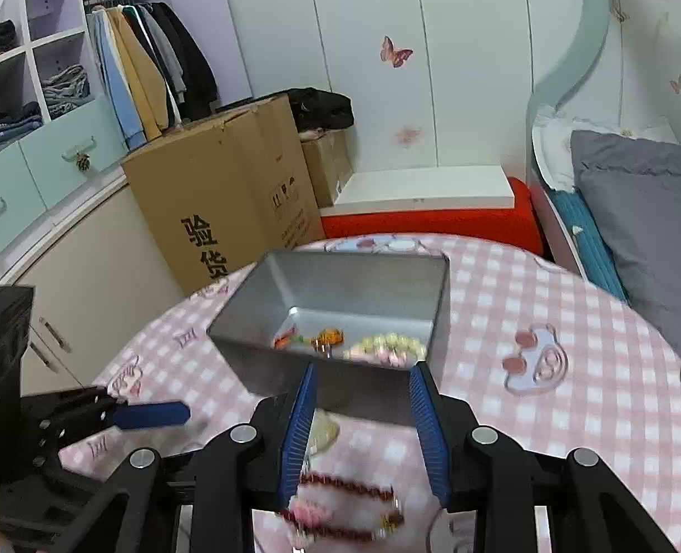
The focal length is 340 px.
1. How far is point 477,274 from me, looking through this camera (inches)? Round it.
12in
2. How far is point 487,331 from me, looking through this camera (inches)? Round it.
10in
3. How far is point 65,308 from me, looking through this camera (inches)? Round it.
28in
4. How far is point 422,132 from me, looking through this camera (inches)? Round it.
50in
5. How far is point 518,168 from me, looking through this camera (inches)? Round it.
48in
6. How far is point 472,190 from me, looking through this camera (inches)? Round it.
43in
